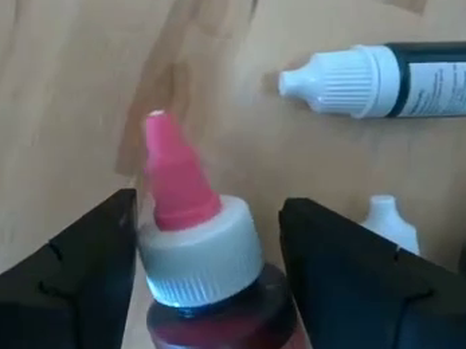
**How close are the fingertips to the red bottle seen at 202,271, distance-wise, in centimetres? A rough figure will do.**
The distance separating the red bottle seen at 202,271 from the fingertips is 2 cm.

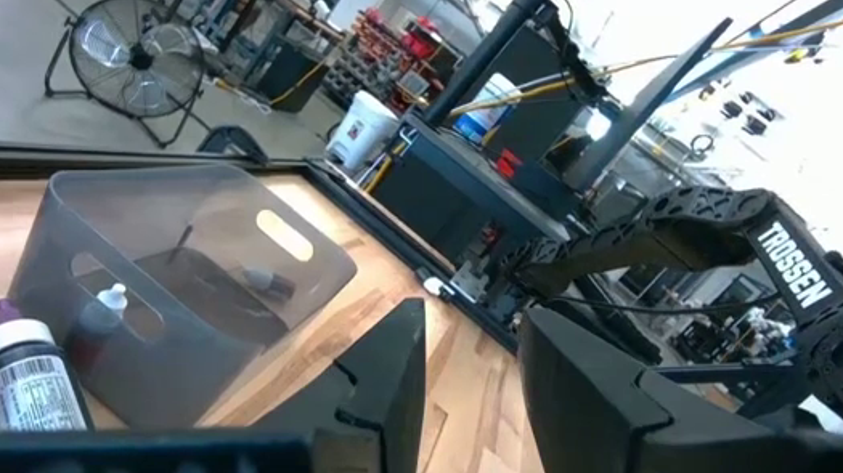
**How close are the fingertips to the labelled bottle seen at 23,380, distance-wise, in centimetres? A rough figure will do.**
The distance separating the labelled bottle seen at 23,380 from the fingertips is 21 cm.

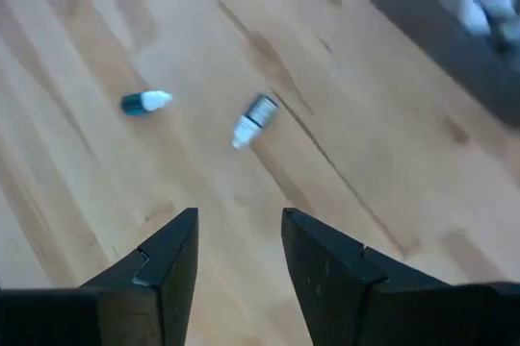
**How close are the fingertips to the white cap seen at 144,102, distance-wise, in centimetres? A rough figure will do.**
The distance separating the white cap seen at 144,102 from the fingertips is 21 cm.

